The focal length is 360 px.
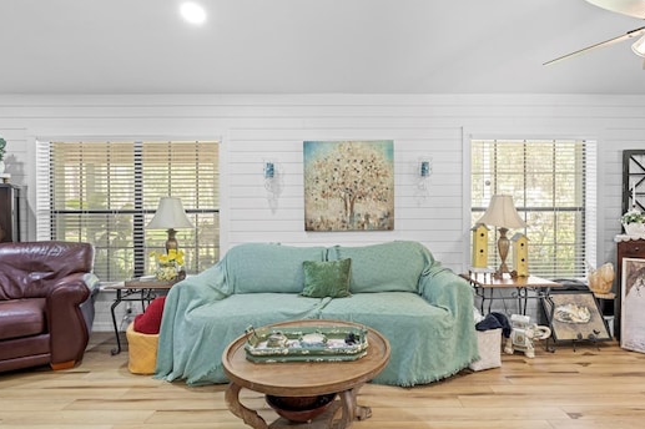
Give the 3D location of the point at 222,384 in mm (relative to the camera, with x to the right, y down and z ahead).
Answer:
(-714, 1243, 2658)

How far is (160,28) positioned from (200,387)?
2.77m

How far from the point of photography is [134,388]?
2654mm

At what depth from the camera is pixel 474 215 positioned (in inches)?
148

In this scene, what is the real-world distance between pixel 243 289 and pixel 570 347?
300 cm

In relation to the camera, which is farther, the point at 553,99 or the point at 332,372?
the point at 553,99

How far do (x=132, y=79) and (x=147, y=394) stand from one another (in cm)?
281

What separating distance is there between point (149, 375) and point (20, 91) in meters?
3.16

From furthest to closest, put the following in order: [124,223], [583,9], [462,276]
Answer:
[124,223]
[462,276]
[583,9]

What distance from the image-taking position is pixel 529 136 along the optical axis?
3632 mm

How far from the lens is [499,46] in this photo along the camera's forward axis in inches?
117

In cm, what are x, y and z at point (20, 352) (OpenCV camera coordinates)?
(-221, 102, 284)

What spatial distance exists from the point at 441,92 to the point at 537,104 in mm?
1021

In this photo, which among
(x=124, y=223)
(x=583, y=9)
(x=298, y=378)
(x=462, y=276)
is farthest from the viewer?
(x=124, y=223)

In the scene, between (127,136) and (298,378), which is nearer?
(298,378)

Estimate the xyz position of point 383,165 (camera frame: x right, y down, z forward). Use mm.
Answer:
(645, -505, 3692)

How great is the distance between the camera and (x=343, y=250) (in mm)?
3403

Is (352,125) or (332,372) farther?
(352,125)

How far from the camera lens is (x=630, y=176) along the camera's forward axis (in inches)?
136

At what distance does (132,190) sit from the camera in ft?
13.2

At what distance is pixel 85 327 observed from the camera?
3028mm

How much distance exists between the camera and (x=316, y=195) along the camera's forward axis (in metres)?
3.75

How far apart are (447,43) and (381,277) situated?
208 centimetres
